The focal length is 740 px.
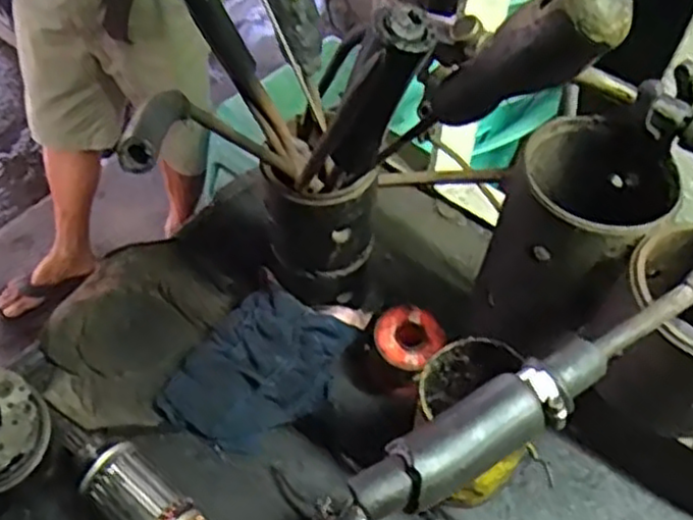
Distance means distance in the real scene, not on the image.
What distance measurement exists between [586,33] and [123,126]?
1202 millimetres

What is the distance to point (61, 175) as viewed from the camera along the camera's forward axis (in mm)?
1406

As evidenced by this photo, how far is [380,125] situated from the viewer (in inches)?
14.94

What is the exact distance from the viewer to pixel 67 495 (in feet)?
1.764

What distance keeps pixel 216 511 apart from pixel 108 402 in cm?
12.4

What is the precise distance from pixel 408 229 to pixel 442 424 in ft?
1.181

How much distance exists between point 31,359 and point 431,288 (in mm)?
344

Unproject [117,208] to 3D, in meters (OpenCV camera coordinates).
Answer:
(-0.574, -0.128, 1.813)

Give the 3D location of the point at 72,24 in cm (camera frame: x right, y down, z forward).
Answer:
(-41.0, -35.1, 108.2)

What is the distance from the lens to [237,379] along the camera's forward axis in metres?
0.570

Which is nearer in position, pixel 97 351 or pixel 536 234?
pixel 536 234

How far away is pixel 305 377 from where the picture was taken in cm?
56.8

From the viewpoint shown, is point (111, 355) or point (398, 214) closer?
point (111, 355)

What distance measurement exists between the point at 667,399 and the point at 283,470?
0.276 m

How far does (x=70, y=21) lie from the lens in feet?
3.537

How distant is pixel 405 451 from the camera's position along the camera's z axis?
308 millimetres

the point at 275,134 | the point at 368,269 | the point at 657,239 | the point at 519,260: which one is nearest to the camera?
the point at 657,239

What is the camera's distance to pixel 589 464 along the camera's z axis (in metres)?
0.559

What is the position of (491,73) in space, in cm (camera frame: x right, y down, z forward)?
(5.5, -7.1, 28.5)

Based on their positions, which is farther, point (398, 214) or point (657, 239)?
point (398, 214)

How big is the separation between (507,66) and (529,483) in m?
0.362

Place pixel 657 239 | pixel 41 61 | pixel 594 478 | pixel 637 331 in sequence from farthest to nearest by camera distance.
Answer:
pixel 41 61 > pixel 594 478 > pixel 657 239 > pixel 637 331

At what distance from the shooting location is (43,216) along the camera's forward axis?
1.768 m
